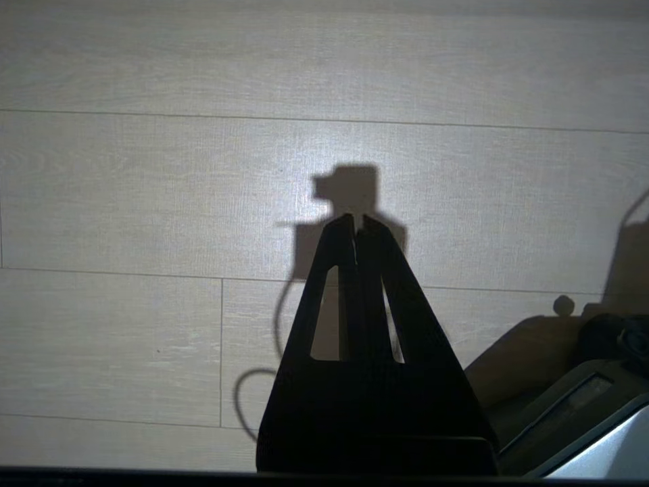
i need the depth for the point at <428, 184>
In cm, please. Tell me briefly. In this image, the depth of the point at <428, 184> is roughly 53.3 cm.
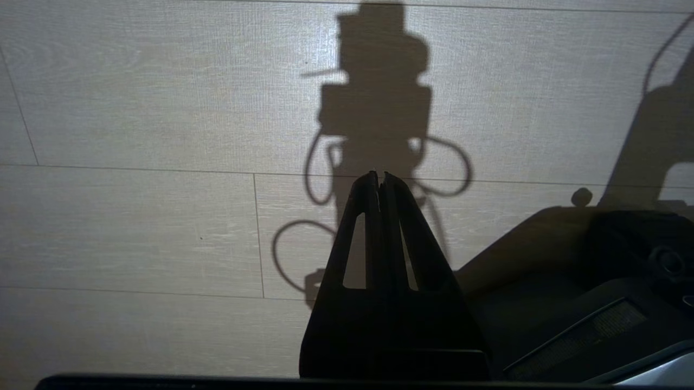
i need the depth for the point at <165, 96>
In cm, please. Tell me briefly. In this image, the depth of the point at <165, 96> is roughly 41.8 cm.
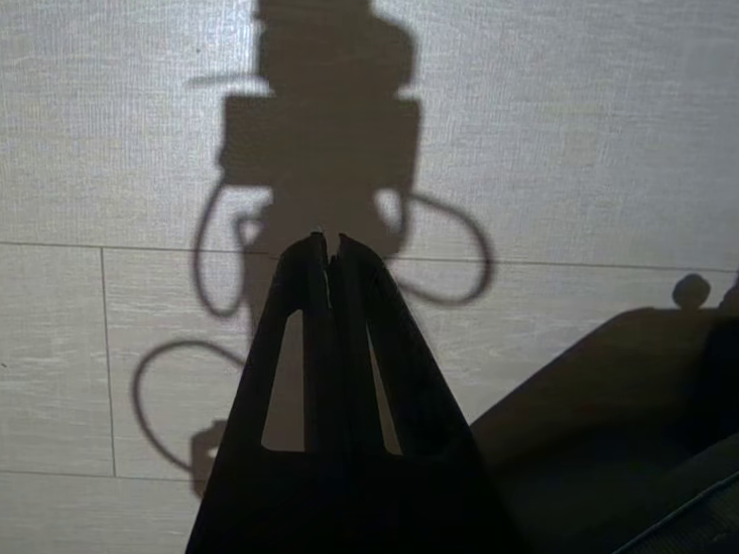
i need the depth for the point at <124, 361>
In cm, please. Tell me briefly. In this image, the depth of the point at <124, 361> is roughly 47.2 cm.
